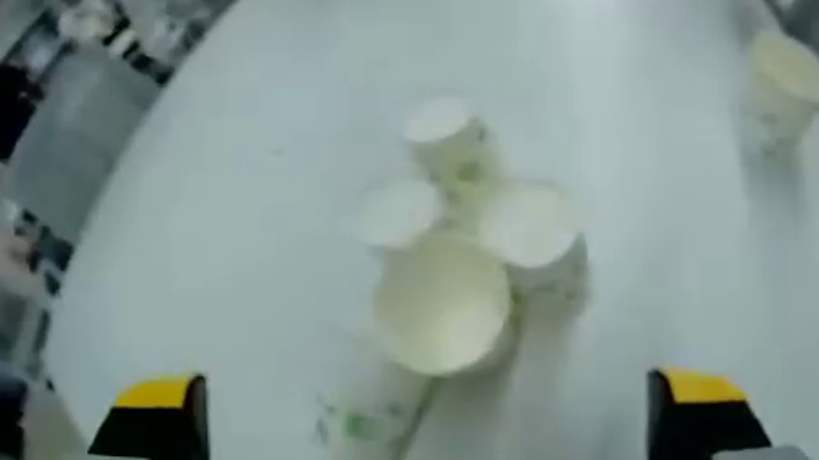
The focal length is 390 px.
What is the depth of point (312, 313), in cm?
31.3
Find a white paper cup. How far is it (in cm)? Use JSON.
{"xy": [530, 230], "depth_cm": 19.5}
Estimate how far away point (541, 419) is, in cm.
21.2
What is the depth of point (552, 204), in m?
0.198
